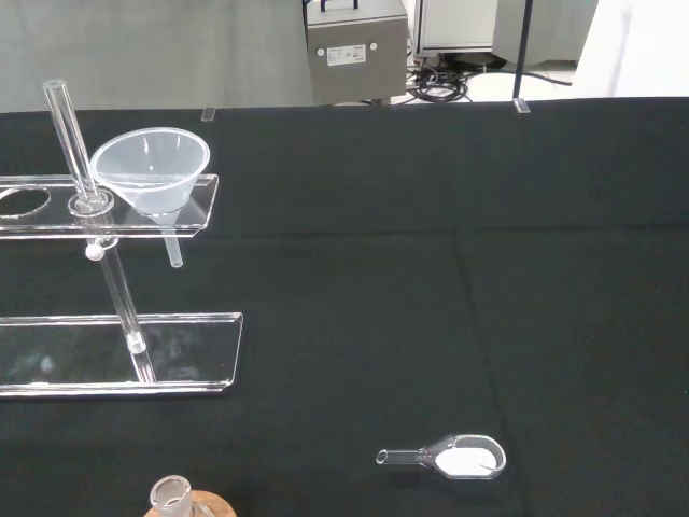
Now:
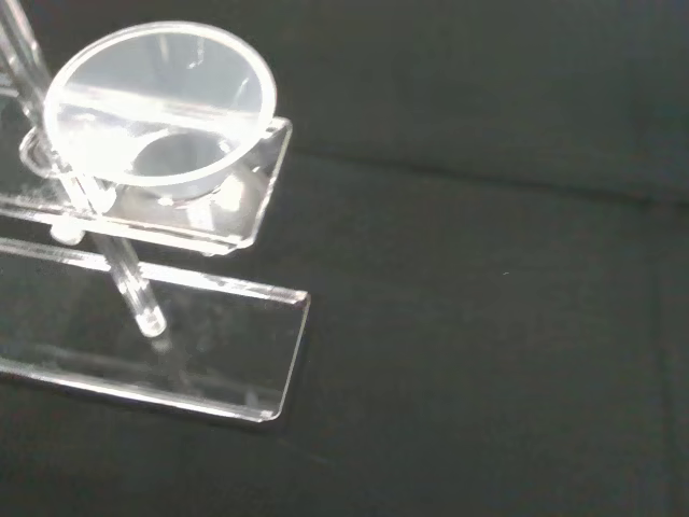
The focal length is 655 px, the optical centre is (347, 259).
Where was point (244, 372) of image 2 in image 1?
[205, 364]
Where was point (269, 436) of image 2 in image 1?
[229, 398]
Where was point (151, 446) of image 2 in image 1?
[147, 416]
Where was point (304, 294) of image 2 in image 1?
[238, 314]
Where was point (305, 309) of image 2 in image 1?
[240, 322]
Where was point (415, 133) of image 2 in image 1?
[300, 215]
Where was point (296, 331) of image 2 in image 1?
[237, 336]
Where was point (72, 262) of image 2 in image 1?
[70, 322]
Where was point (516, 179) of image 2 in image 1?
[371, 231]
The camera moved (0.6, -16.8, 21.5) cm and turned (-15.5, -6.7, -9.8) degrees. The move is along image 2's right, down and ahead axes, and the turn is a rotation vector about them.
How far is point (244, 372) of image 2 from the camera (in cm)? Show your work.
Match in image 1: (205, 364)
Lens distortion: small
With the camera's turn undone = (205, 364) rotated by (15.5, 6.7, 9.8) degrees = (284, 167)
Shift in y = 167 - 372 = -205 px
Pixels from centre = 167 - 259 = -92 px
Depth = (focal length * move down - pixels from centre * move ahead) / shift = (655 * (-16.8) - (-92) * 21.5) / (-205) = (-11004 - (-1978)) / (-205) = -9026 / (-205) = 44.0 cm
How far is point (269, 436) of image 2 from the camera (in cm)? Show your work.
Match in image 1: (229, 398)
Lens distortion: small
With the camera's turn undone = (229, 398) rotated by (15.5, 6.7, 9.8) degrees = (302, 204)
Shift in y = 204 - 436 = -232 px
Pixels from centre = 204 - 259 = -55 px
Depth = (focal length * move down - pixels from centre * move ahead) / shift = (655 * (-16.8) - (-55) * 21.5) / (-232) = (-11004 - (-1182.5)) / (-232) = -9821.5 / (-232) = 42.3 cm
